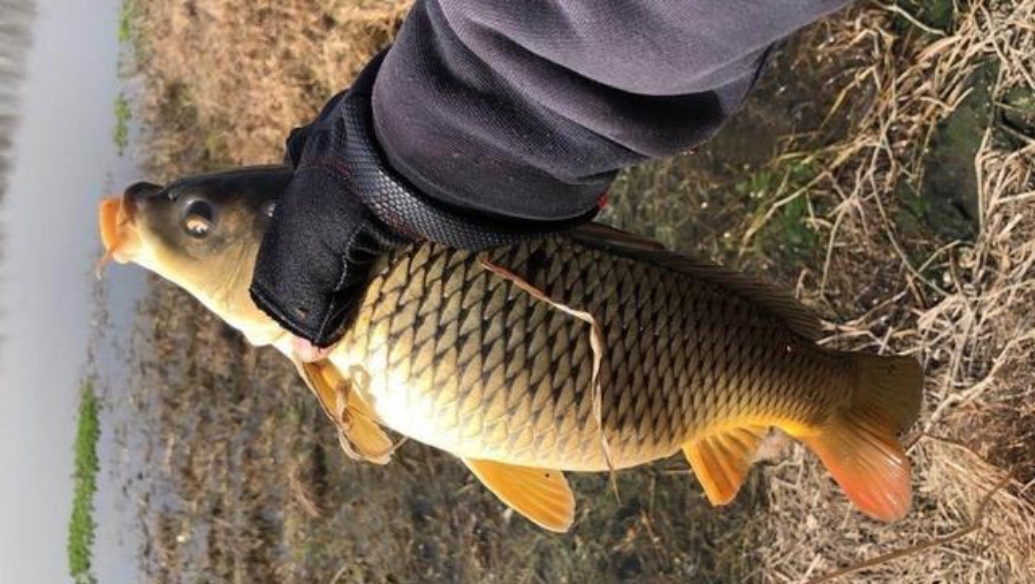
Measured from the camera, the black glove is eighty-three centimetres away.
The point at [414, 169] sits seventy-eight centimetres from the camera.
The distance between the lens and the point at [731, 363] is one hundred one centimetres.
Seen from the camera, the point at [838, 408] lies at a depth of one hundred ten centimetres.
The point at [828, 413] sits one hundred nine centimetres from the camera.
